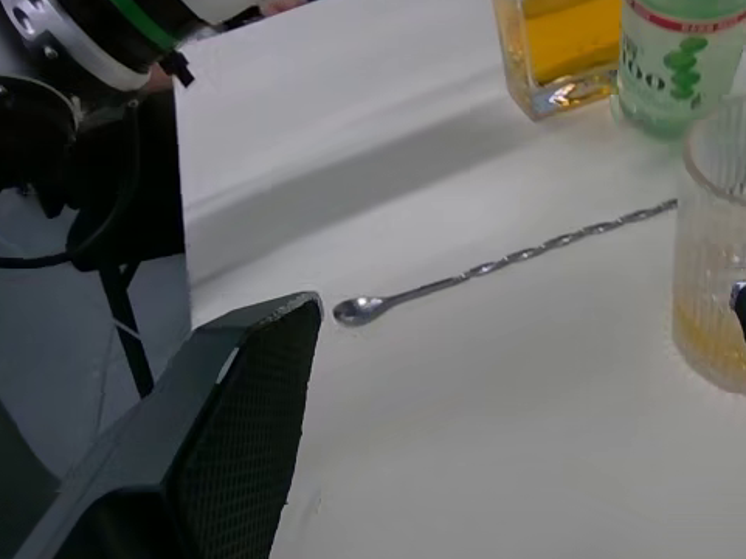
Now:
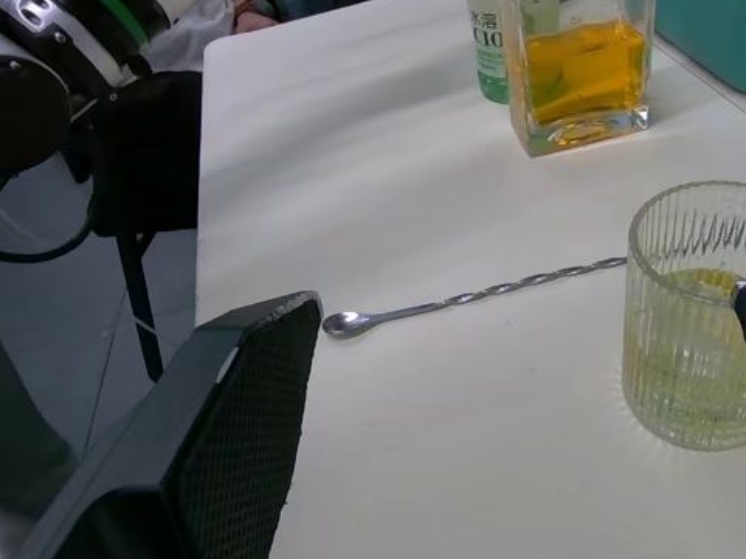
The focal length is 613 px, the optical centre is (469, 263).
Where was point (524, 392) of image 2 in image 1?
[566, 359]
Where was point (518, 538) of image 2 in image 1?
[585, 518]
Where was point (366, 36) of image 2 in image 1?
[342, 23]
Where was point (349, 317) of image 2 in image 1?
[361, 302]
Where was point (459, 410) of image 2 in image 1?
[497, 387]
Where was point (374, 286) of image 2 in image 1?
[384, 268]
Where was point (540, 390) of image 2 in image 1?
[583, 356]
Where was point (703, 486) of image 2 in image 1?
out of view
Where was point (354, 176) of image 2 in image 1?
[347, 159]
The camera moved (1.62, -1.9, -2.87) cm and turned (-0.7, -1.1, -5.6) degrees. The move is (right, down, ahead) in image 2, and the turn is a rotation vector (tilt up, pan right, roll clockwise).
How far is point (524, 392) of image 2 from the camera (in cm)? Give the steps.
Same point in image 1: (566, 359)
Lens distortion: small
Corrected for the turn = (566, 359) rotated by (0.7, 1.1, 5.6) degrees = (568, 361)
Parallax in x = 568 − 524 = 44 px
Pixels from centre = 568 − 469 = 99 px
Depth = (focal length × move right − pixels from centre × move ahead) / parallax = (613 × 1.62 − 99 × (-2.87)) / 44 = (993.06 − (-284.13)) / 44 = 1277.19 / 44 = 29.0 cm
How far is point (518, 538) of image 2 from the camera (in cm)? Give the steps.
Same point in image 1: (585, 518)
Lens distortion: small
Corrected for the turn = (585, 518) rotated by (0.7, 1.1, 5.6) degrees = (572, 521)
Parallax in x = 572 − 518 = 54 px
Pixels from centre = 572 − 469 = 103 px
Depth = (focal length × move right − pixels from centre × move ahead) / parallax = (613 × 1.62 − 103 × (-2.87)) / 54 = (993.06 − (-295.61)) / 54 = 1288.67 / 54 = 23.9 cm
